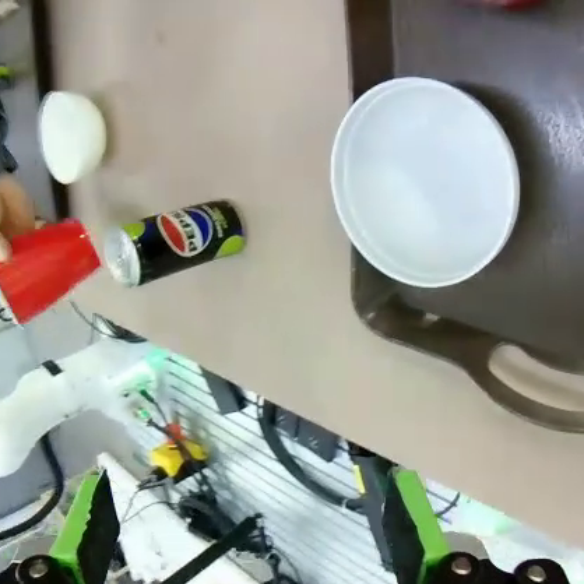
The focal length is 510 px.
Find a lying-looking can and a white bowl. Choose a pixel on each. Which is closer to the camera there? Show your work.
Lying-looking can: at (147, 250), depth ≈ 38.3 cm
White bowl: at (70, 119), depth ≈ 51.2 cm
Comparison: 38.3 < 51.2
Closer: lying-looking can
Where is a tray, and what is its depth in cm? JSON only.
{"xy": [576, 76], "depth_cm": 20.1}
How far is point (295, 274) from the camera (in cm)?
42.0
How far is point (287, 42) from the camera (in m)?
0.333
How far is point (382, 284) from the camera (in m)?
0.345
